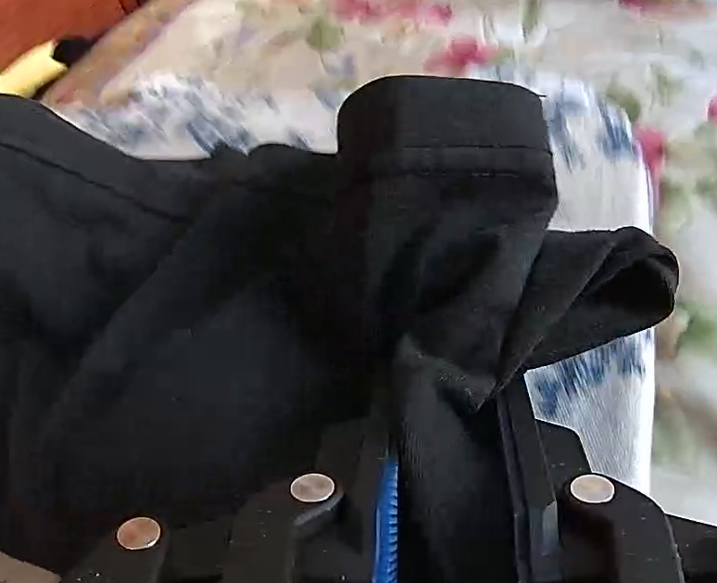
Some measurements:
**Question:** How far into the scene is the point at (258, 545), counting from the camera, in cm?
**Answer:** 7.4 centimeters

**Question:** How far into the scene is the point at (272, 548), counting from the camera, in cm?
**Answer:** 7.3 centimeters

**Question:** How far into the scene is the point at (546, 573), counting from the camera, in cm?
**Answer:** 6.8 centimeters

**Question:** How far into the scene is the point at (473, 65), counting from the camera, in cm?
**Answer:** 72.4 centimeters

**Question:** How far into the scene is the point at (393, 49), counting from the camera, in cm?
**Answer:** 78.4 centimeters

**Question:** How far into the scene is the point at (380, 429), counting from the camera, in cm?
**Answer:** 10.0 centimeters

